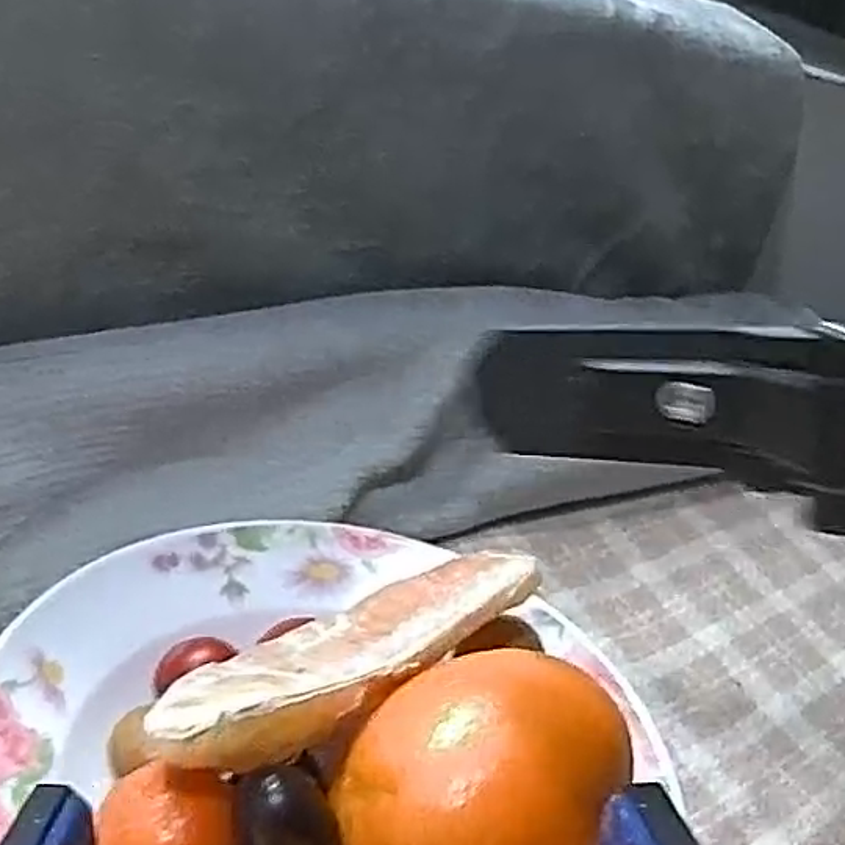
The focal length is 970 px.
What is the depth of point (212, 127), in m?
0.269
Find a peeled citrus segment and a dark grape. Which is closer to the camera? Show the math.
Peeled citrus segment: at (355, 662), depth ~ 21.1 cm
Dark grape: at (280, 816), depth ~ 18.8 cm
Comparison: 18.8 < 21.1
Closer to the camera: dark grape
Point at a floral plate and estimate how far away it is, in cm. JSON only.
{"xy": [43, 678], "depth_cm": 23.6}
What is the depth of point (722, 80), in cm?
35.5
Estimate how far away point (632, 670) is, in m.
0.314
